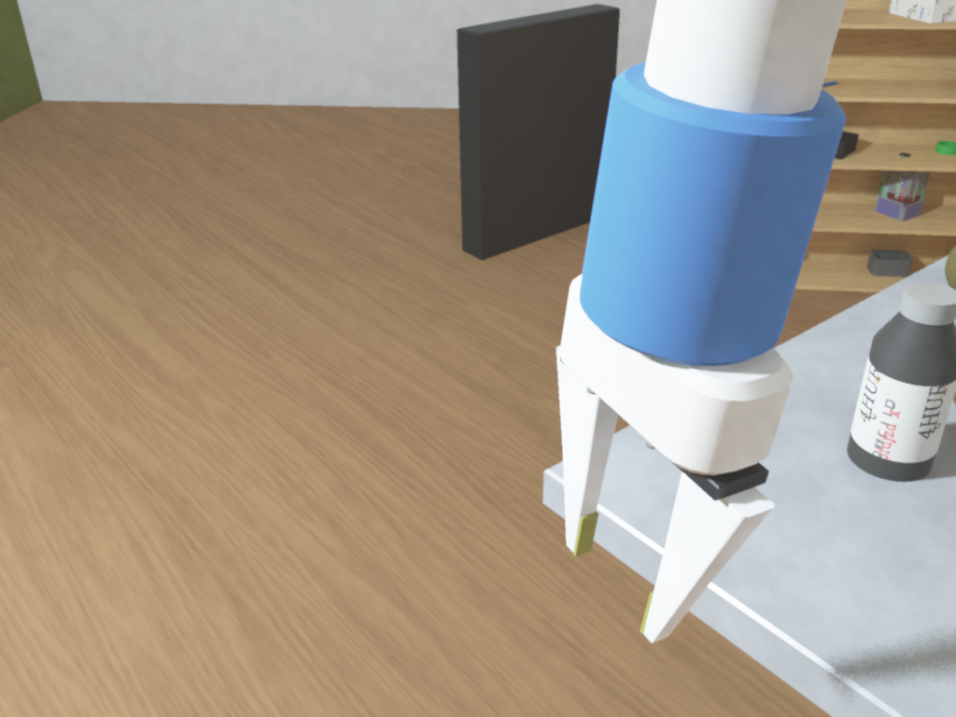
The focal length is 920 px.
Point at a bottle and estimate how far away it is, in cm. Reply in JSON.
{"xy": [907, 386], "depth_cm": 53.5}
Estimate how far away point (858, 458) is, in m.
0.579
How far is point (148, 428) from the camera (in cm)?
175.0
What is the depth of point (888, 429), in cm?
55.4
